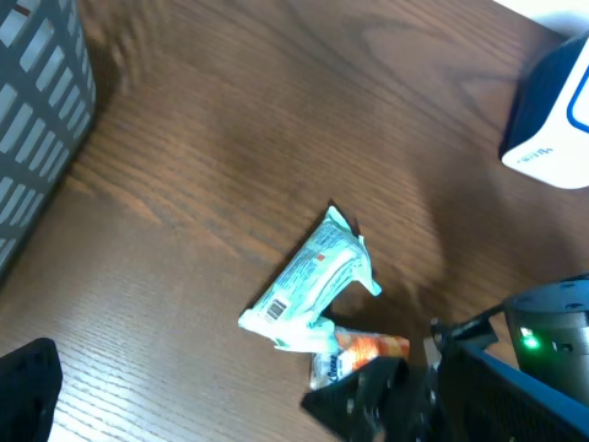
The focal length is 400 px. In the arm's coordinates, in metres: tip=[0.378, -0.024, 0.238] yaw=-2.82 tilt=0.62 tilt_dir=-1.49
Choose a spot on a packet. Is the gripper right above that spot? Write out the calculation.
Packet: at (330, 263)
Where the gripper would land: (196, 302)
Error right in the image ≈ 0.103 m
Error up in the image ≈ 0.033 m
Image right, in the arm's axes = (cos(yaw), sin(yaw)) = (cos(-2.82), sin(-2.82)) = (-0.949, -0.316)
Image up, in the arm's axes = (-sin(yaw), cos(yaw)) = (0.316, -0.949)
Move = error right × image right + error up × image up = 0.103 × (-0.949, -0.316) + 0.033 × (0.316, -0.949) = (-0.087, -0.064) m
Goal = tip + move = (0.378, -0.024) + (-0.087, -0.064) = (0.291, -0.088) m
Distance to move = √((-0.087)² + (-0.064)²) = 0.108 m
Lined up (within 0.02 m)? 0.108 ≥ 0.02, so no
